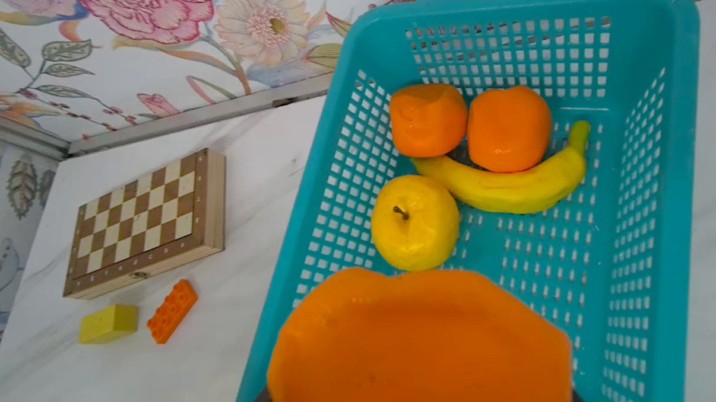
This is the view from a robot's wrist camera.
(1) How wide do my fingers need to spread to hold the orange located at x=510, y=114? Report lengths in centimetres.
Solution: Around 6.6 centimetres across.
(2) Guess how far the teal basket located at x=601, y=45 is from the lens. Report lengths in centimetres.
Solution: Approximately 30.1 centimetres.
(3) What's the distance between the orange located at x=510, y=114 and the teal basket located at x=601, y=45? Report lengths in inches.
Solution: approx 3.2 inches
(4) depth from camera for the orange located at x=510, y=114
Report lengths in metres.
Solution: The depth is 0.321 metres.
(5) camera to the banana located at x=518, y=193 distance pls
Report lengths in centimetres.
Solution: Around 32.3 centimetres.
